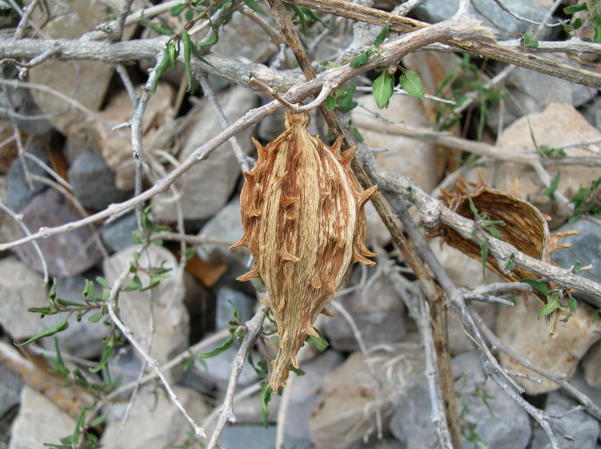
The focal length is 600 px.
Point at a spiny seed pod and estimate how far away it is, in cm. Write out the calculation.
Position in the image: (302, 229)
Edge pixels: (278, 390), (307, 114)
Apparent size = √((307 − 278)² + (390 − 114)²) = 278 px
True size ≈ 7.4 cm
Depth = focal length × true size / apparent size = 600 × 7.4 / 278 = 16.0 cm
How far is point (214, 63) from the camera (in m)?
0.195
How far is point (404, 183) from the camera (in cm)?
18.9
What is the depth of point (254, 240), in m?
0.159
